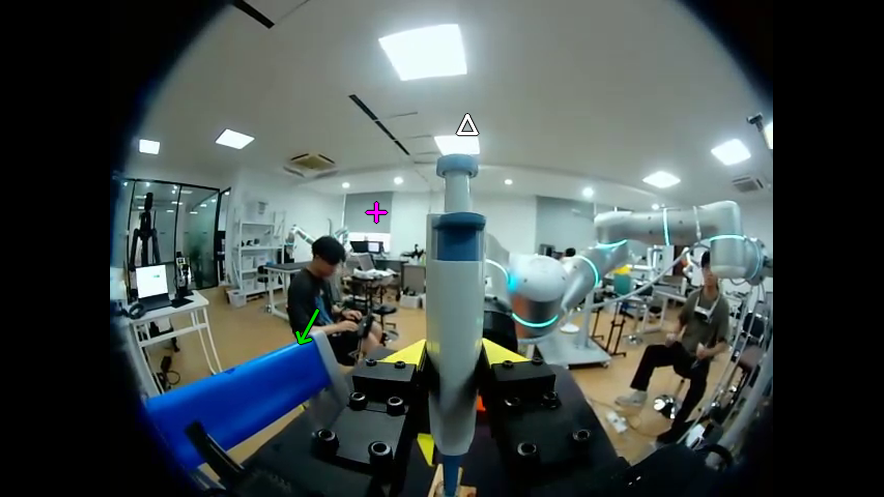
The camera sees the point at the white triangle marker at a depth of 7.6 feet.
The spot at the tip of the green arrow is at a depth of 0.7 feet.
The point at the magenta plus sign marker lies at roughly 18.3 feet from the camera.
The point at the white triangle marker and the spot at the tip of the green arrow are 9.1 feet apart.
